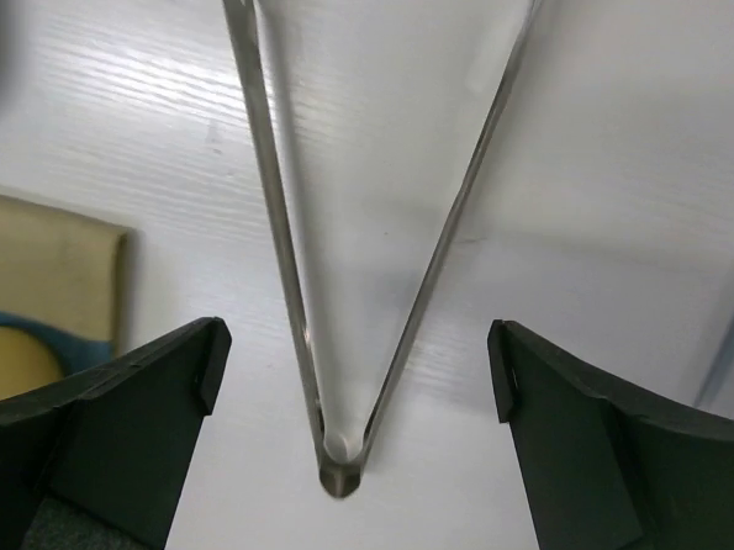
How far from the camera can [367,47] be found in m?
0.184

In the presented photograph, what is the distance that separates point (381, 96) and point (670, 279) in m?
0.141

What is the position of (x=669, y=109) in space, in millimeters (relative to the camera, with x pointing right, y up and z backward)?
(115, 63, -179)

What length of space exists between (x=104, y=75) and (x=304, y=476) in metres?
0.208

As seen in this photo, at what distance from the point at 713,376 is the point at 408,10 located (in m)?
0.202

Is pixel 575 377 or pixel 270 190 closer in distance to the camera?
pixel 575 377

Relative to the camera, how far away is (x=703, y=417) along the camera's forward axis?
3.03 inches

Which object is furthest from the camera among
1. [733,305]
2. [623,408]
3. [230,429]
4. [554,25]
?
[230,429]

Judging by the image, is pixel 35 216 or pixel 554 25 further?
pixel 35 216

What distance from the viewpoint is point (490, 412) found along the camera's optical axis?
228 millimetres

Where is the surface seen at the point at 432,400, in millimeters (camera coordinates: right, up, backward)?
(31, -59, -229)

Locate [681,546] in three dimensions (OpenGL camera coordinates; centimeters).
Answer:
(4.2, -3.7, -6.4)

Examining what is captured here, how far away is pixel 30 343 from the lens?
233 mm

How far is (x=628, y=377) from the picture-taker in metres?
0.215

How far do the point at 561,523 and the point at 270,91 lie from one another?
0.175 m

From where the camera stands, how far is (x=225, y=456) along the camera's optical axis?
253 mm

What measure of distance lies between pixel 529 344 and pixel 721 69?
140 mm

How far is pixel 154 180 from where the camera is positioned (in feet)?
0.691

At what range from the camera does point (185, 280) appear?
22.4cm

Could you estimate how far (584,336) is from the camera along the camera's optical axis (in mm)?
211

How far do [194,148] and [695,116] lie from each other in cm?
19.9

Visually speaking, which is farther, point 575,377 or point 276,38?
point 276,38

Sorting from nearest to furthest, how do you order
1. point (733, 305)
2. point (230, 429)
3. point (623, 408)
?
point (623, 408)
point (733, 305)
point (230, 429)
